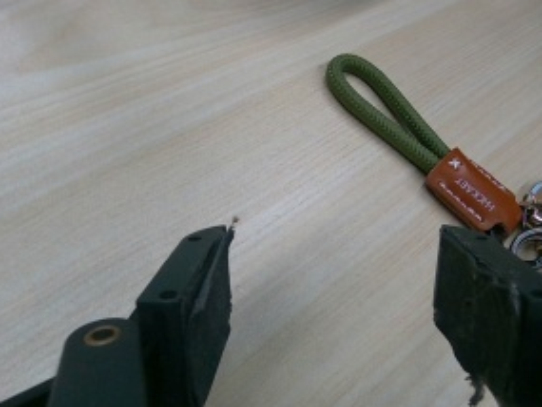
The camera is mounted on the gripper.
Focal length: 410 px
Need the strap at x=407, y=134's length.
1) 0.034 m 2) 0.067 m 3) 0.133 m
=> 2
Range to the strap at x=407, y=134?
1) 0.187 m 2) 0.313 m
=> 1
